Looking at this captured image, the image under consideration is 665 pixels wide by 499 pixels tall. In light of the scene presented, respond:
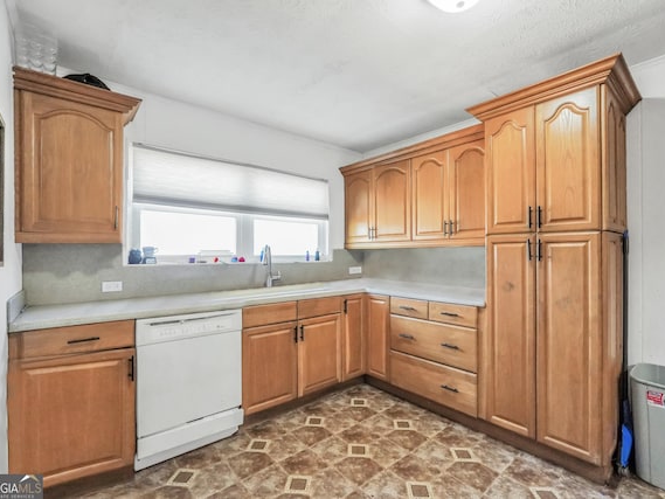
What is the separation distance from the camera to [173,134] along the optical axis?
8.85 feet

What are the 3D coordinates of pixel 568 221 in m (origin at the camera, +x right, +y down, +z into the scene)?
(1.39, -0.16, 1.85)

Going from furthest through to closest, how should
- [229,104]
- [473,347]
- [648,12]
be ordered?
[229,104] → [473,347] → [648,12]

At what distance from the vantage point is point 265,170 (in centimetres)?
327

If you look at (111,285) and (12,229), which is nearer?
(12,229)

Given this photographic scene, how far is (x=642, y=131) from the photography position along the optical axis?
2046 mm

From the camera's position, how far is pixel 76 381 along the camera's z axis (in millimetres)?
1756

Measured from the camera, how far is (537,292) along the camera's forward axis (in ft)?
6.51

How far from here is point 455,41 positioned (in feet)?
6.11

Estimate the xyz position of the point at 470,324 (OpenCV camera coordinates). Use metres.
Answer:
(1.02, 0.55, 2.34)

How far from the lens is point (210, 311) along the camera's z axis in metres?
2.19

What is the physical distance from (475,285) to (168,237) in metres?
2.75

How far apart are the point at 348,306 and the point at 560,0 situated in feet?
8.11

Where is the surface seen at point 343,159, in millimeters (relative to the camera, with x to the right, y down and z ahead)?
(135, -1085, 3896)

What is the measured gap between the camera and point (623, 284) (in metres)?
2.05

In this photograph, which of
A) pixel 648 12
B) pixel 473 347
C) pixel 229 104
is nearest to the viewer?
pixel 648 12

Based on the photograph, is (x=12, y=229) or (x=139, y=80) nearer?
(x=12, y=229)

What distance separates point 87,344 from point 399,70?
2512 millimetres

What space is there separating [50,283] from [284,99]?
6.89 feet

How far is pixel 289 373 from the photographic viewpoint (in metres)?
2.58

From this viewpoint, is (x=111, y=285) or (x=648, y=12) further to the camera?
(x=111, y=285)

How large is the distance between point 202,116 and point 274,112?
612 mm

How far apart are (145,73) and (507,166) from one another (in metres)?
2.56
